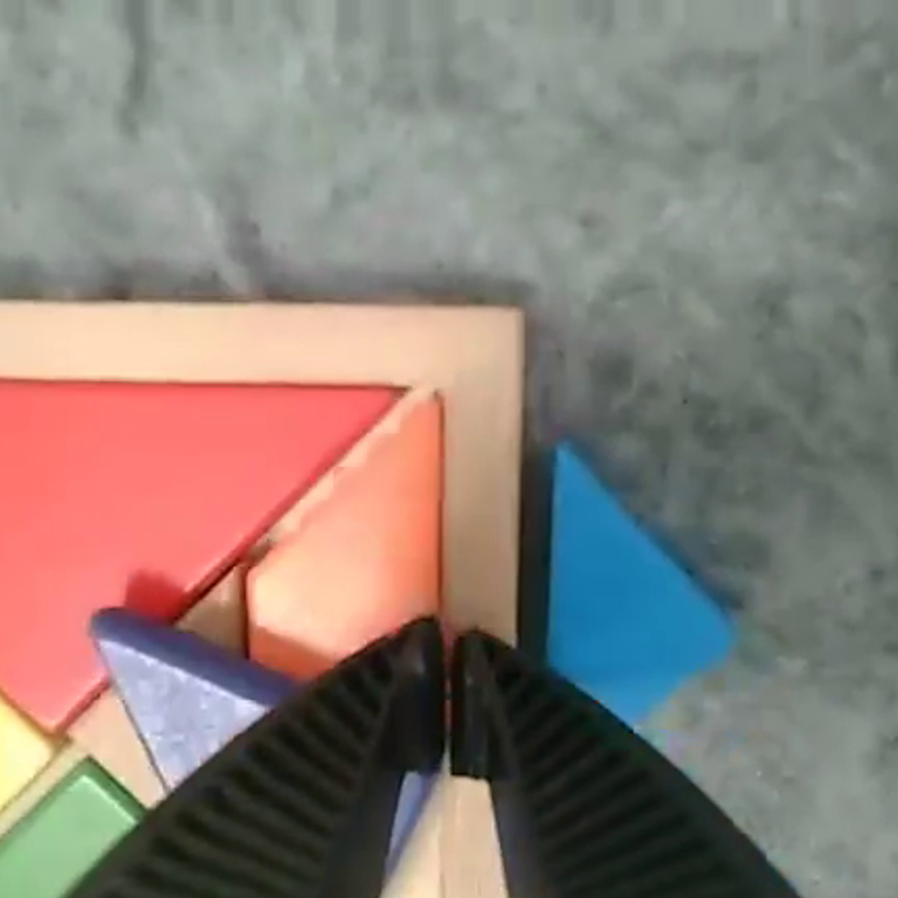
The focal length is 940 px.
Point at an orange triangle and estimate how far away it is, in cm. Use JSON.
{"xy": [365, 551], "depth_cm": 12.0}
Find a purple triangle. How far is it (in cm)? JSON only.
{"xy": [178, 699], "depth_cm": 11.9}
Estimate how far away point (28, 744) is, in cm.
12.9
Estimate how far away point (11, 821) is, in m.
0.135
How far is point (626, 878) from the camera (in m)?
0.084
